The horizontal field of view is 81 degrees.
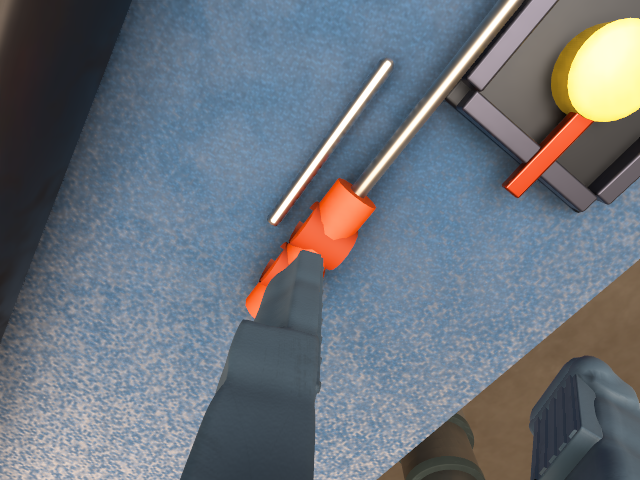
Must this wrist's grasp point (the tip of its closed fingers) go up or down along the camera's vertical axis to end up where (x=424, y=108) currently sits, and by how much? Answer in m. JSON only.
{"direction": "up", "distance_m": 0.102}

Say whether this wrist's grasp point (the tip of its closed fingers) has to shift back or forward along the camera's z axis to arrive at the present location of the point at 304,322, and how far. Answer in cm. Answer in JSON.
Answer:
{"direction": "back", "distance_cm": 4.9}

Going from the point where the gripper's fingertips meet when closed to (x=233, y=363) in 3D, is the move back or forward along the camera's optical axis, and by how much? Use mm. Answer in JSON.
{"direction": "back", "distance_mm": 72}

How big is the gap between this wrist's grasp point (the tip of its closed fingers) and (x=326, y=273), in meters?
0.16

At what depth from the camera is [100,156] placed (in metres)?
0.27

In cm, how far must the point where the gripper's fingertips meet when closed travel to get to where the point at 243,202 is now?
15.4

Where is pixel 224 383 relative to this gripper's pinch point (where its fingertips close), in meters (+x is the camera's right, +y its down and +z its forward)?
(-0.016, 0.008, -0.077)

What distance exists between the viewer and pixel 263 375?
0.08 m

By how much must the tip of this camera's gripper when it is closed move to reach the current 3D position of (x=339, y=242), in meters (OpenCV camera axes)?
(0.016, -0.018, 0.110)

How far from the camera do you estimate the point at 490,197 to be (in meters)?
0.28

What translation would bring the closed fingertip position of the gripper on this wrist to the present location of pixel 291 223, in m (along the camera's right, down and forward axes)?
(-0.019, -0.033, 0.141)

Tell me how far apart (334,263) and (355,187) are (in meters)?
0.06

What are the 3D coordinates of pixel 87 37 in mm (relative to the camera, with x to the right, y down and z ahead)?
(-131, -114, 212)

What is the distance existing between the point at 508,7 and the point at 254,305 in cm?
24.9

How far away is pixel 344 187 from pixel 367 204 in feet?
0.06

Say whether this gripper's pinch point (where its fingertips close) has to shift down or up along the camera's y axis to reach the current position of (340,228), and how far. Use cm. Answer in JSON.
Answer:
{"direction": "up", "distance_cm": 2.8}

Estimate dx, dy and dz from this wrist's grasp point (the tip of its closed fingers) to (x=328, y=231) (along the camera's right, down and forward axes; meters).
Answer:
(0.008, -0.026, 0.107)

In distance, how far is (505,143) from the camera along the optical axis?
0.24 meters

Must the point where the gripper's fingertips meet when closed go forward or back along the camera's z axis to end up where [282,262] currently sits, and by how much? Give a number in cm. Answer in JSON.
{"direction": "forward", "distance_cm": 11.8}

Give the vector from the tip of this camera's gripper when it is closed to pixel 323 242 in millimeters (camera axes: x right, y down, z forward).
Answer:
(5, -18, 108)
